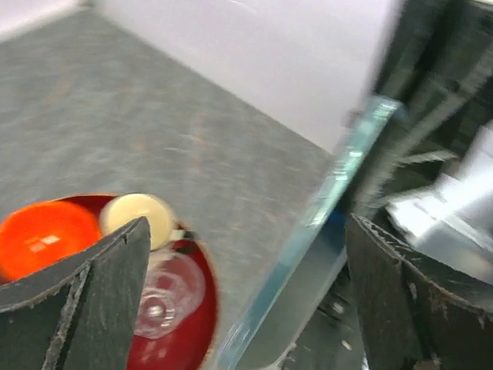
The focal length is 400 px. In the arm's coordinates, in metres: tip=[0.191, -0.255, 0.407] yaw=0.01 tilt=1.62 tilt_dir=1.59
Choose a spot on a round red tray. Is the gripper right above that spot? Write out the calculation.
Round red tray: pixel (163, 366)
Where the gripper would land: below the picture
Error right in the picture: about 0.018 m
Error up in the picture: about 0.064 m
Picture right, in the arm's axes = (cos(yaw), sin(yaw)) = (cos(0.01), sin(0.01)) = (1.000, 0.010)
Picture up, in the arm's axes = (-sin(yaw), cos(yaw)) = (-0.010, 1.000)
Move = error right * picture right + error up * picture up = 0.018 * (1.000, 0.010) + 0.064 * (-0.010, 1.000) = (0.017, 0.064) m
New position = tip + move = (0.191, -0.255) + (0.017, 0.064) = (0.208, -0.191) m
Distance to move = sqrt(0.017^2 + 0.064^2) = 0.066 m
Lined up (within 0.02 m)? 0.066 >= 0.02, so no
